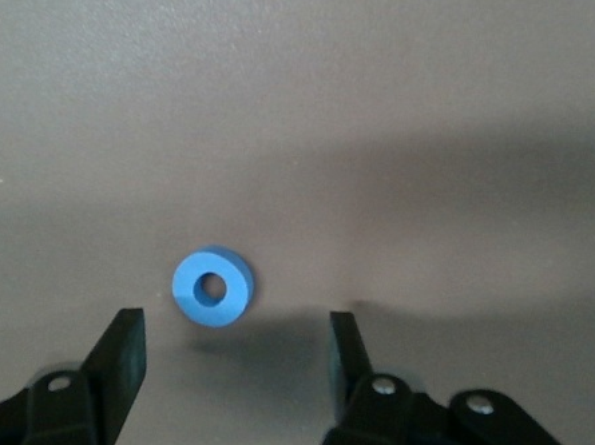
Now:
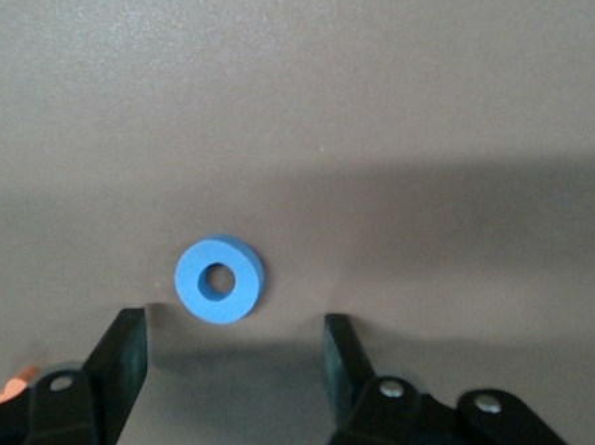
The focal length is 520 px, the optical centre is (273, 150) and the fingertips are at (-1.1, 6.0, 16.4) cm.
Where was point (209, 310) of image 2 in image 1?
[204, 315]
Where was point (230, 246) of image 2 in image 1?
[221, 257]
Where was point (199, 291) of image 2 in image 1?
[195, 298]
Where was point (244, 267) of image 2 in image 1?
[234, 276]
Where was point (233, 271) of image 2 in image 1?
[224, 280]
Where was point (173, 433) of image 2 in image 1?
[178, 427]
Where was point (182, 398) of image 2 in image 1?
[184, 394]
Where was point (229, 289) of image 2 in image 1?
[222, 295]
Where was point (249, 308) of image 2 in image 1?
[241, 311]
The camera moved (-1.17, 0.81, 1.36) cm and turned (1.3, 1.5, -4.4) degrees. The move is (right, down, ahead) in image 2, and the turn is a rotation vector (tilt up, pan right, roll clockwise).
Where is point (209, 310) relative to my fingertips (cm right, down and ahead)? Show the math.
Match in image 1: (204, 315)
Lens distortion: small
With the camera's turn undone = (204, 315) rotated by (-1.3, -1.5, 4.4) degrees = (176, 322)
Parallax in x = 176 - 209 = -33 px
Pixels from centre = 176 - 273 = -97 px
Depth = (focal length * move right - pixels from centre * move ahead) / parallax = (520 * (-1.17) - (-97) * 1.36) / (-33) = (-608.4 - (-131.92)) / (-33) = -476.48 / (-33) = 14.4 cm
Right of the camera = (x - centre x) * depth / focal length = (209 - 273) * 14.4 / 520 = -1.8 cm
Down from the camera = (y - centre y) * depth / focal length = (310 - 150) * 14.4 / 520 = 4.4 cm
Offset = (right, down, depth) - fingertips = (-1.8, 4.4, 14.4) - (-1.1, 6.0, 16.4) = (-0.7, -1.6, -2.0) cm
Would closing now pinch that exact spot? maybe
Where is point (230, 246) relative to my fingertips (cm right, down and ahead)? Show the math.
Match in image 1: (221, 257)
Lens distortion: small
With the camera's turn undone = (221, 257) rotated by (-1.3, -1.5, 4.4) degrees = (198, 265)
Parallax in x = 198 - 230 = -32 px
Pixels from centre = 198 - 273 = -75 px
Depth = (focal length * move right - pixels from centre * move ahead) / parallax = (520 * (-1.17) - (-75) * 1.36) / (-32) = (-608.4 - (-102)) / (-32) = -506.4 / (-32) = 15.8 cm
Right of the camera = (x - centre x) * depth / focal length = (230 - 273) * 15.8 / 520 = -1.3 cm
Down from the camera = (y - centre y) * depth / focal length = (246 - 150) * 15.8 / 520 = 2.9 cm
Offset = (right, down, depth) - fingertips = (-1.3, 2.9, 15.8) - (-1.1, 6.0, 16.4) = (-0.2, -3.1, -0.6) cm
Would closing now pinch that exact spot? no
